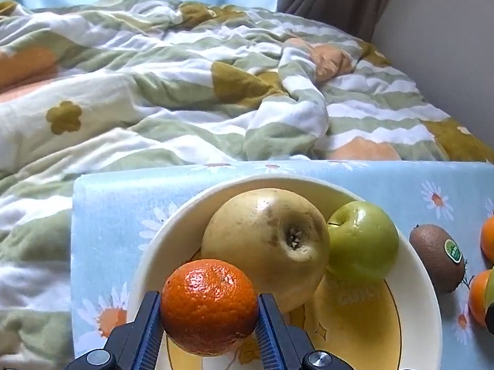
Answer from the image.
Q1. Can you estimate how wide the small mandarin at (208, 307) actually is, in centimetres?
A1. approximately 3 centimetres

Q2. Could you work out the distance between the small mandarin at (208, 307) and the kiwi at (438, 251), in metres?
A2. approximately 0.21 metres

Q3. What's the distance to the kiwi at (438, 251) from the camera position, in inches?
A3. approximately 8 inches

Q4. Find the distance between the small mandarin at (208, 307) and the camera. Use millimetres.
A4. approximately 100 millimetres

